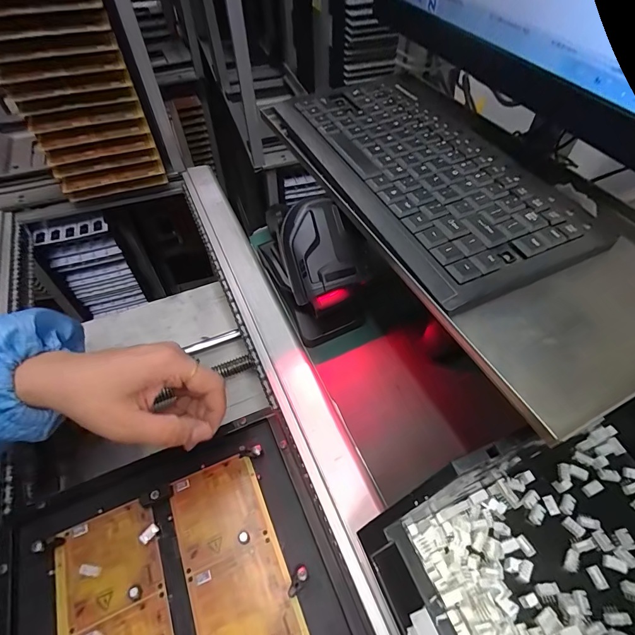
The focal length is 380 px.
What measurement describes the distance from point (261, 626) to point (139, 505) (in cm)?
13.2

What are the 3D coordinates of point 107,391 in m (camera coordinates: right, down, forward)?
(-0.139, 0.049, 0.249)

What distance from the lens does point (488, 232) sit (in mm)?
268

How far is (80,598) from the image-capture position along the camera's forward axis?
0.274 meters

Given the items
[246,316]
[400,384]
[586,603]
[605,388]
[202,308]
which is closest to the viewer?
[605,388]

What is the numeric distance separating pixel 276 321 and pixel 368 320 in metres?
0.103

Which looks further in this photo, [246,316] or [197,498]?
[246,316]

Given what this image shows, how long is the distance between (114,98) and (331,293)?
1.256 feet

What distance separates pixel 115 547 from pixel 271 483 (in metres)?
0.127

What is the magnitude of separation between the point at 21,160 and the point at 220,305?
0.509m

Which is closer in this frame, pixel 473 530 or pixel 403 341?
pixel 473 530

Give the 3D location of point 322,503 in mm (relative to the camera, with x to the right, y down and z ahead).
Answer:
(5, 156, 316)

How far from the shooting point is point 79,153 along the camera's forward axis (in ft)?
1.655

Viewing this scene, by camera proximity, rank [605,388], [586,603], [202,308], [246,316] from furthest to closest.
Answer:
[202,308]
[246,316]
[586,603]
[605,388]

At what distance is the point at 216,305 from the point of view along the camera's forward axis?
582 millimetres

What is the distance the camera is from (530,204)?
0.284 m

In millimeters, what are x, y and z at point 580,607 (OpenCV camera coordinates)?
(179, 197, 256)

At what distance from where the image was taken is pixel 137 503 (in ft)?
1.024

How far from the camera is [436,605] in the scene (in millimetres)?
224

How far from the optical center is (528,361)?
223 mm

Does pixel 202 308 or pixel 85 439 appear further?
pixel 202 308

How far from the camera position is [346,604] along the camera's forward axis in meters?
0.275

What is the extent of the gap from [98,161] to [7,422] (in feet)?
1.311
